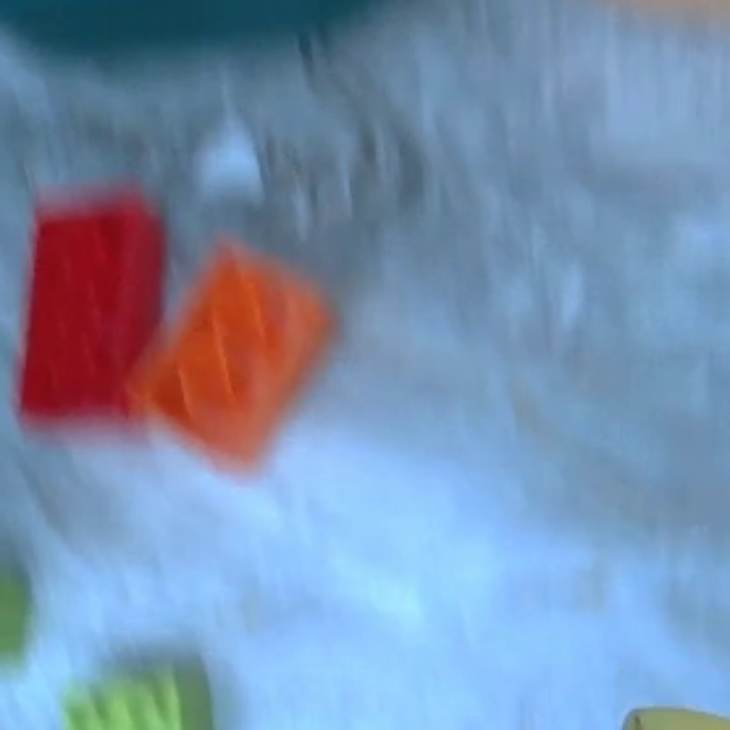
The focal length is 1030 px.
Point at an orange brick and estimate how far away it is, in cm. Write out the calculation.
Pixel: (224, 379)
Edge pixels: (183, 438), (288, 271)
Apparent size = √((288 - 183)² + (438 - 271)²) = 197 px
Physical size ≈ 4.9 cm
Distance from the camera = focal length · physical size / apparent size = 1030 · 4.9 / 197 = 25.6 cm
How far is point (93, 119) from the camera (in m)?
0.318
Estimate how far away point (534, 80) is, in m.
0.268
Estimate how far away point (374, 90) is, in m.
0.284
